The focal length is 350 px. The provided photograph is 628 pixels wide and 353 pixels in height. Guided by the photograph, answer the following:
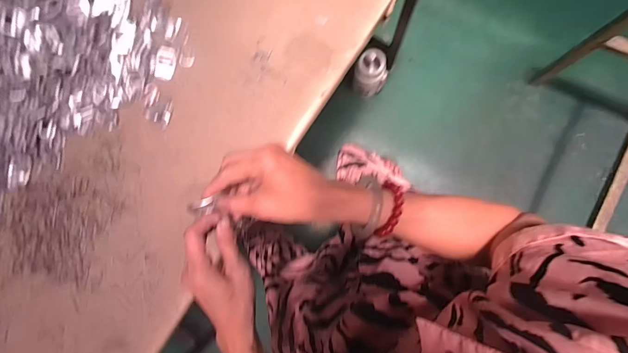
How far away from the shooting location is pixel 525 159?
124.5 cm

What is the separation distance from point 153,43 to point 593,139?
4.555 ft

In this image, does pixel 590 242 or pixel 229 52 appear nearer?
pixel 590 242

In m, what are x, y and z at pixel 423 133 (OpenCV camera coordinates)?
(0.395, -0.155, 1.271)

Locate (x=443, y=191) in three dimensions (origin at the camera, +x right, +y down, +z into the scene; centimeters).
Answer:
(46.3, 5.2, 125.5)

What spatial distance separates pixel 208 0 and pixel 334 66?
0.23 meters

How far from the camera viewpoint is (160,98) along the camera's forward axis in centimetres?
53.4

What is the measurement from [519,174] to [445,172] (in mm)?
257

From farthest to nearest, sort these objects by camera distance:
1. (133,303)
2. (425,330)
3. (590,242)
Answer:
(133,303) > (425,330) > (590,242)

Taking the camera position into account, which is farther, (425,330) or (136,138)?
(136,138)

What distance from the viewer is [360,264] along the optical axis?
48.5cm

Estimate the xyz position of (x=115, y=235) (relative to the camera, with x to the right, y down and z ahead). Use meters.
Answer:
(-0.295, 0.088, 0.522)

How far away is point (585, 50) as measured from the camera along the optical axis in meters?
1.02

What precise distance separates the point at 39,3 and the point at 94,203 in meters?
0.31

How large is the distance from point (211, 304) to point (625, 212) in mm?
1550

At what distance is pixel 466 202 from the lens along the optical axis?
14.03 inches

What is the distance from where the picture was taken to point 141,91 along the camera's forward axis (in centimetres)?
53.2

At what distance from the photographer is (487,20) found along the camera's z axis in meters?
1.33

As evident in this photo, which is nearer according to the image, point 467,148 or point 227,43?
point 227,43

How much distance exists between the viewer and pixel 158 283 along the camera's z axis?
0.51m

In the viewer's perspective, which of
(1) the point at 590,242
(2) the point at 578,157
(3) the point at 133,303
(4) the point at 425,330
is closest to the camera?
(1) the point at 590,242

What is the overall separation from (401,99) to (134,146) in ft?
3.19

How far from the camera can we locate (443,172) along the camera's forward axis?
49.88 inches
